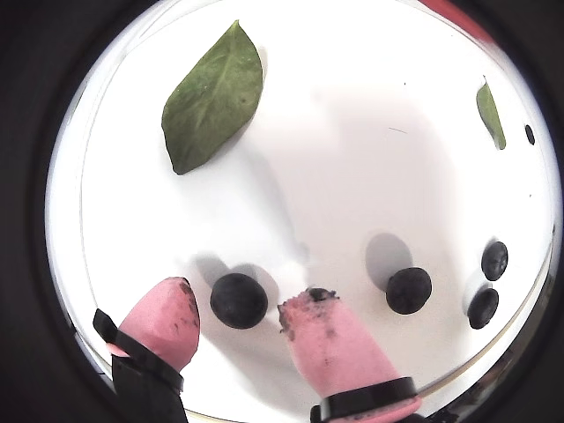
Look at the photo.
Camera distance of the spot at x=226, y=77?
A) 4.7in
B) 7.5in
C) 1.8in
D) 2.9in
A) 4.7in
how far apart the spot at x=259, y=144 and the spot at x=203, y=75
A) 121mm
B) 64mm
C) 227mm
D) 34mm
D) 34mm
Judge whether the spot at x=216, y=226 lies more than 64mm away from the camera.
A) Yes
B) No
A) Yes
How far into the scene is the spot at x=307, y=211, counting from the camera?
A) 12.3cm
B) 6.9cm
A) 12.3cm
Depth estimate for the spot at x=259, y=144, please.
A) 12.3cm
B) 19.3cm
A) 12.3cm
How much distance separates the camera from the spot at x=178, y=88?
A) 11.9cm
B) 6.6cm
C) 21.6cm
A) 11.9cm
